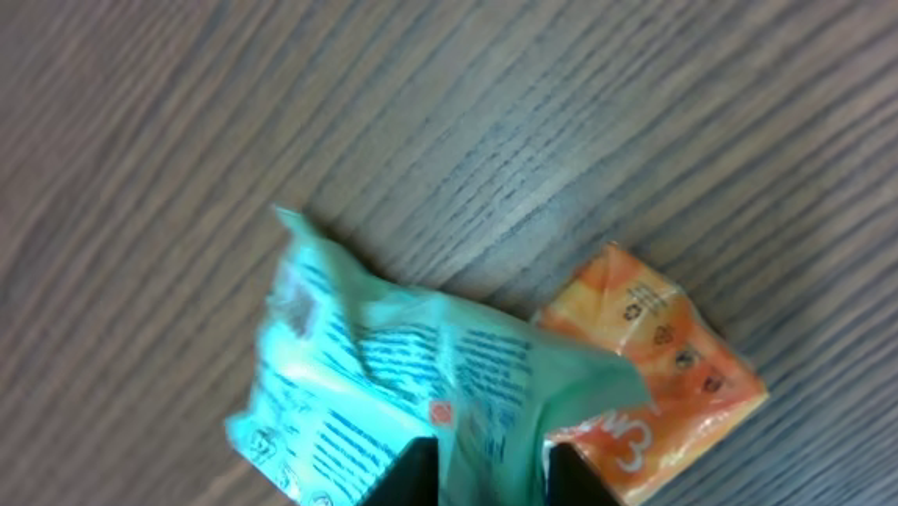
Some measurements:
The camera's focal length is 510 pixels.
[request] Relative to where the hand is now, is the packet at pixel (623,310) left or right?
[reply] right
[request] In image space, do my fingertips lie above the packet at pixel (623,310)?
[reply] no
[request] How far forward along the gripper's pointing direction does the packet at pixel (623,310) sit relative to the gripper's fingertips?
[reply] ~1.9 inches
